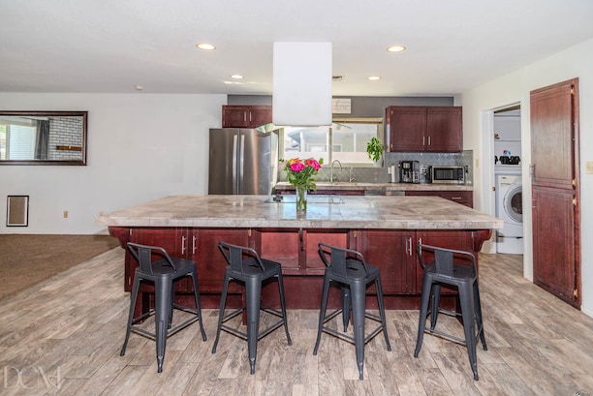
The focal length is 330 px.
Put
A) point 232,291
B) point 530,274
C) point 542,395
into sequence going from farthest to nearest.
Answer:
1. point 530,274
2. point 232,291
3. point 542,395

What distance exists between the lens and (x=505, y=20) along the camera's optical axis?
2.55 m

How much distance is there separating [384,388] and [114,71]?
14.2 ft

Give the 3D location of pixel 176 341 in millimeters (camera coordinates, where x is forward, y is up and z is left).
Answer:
(2217, -963, 804)

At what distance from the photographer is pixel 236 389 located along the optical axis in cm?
174

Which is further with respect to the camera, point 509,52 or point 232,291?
point 509,52

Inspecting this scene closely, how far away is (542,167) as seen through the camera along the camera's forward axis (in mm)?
3276

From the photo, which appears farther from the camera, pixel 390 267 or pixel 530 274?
pixel 530 274

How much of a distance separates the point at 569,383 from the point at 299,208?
6.15 ft

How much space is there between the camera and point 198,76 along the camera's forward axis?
4168 millimetres

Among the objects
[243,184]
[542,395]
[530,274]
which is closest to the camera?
[542,395]

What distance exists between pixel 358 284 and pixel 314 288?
85 centimetres

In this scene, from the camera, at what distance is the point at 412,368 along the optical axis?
1.93m

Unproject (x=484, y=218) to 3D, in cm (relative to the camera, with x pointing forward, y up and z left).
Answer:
(219, -13, -124)

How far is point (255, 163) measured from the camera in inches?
185

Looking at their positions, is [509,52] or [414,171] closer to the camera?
[509,52]

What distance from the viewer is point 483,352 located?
2102 millimetres

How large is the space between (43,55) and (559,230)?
540cm

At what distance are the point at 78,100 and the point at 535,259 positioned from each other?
21.8ft

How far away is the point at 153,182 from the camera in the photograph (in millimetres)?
5384

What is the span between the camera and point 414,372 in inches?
74.7

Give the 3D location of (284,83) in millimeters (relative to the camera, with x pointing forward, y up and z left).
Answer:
(2983, 1034, 110)

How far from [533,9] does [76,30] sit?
11.8 ft
